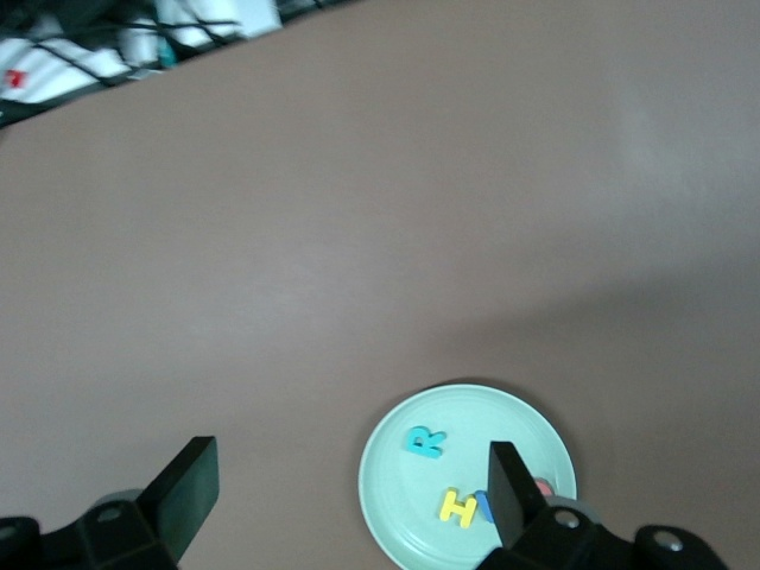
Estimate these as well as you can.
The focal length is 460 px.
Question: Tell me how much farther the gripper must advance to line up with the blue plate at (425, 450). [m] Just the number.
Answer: 0.274

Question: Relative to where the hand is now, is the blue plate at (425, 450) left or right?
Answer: right

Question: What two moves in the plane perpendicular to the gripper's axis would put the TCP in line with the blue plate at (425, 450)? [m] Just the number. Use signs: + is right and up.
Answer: 0.051, -0.119

